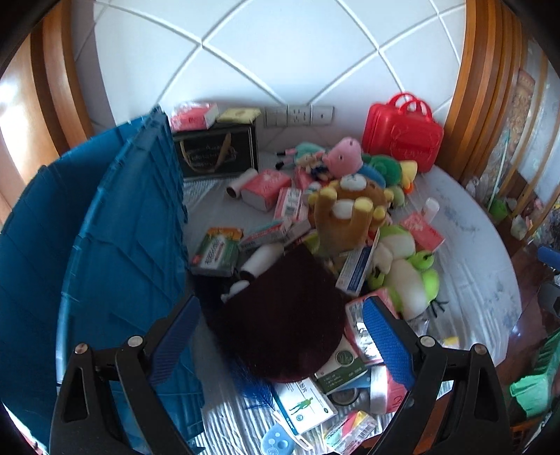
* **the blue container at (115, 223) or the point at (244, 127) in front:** the blue container at (115, 223)
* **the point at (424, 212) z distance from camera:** 50.0 cm
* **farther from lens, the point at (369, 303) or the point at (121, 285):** the point at (121, 285)
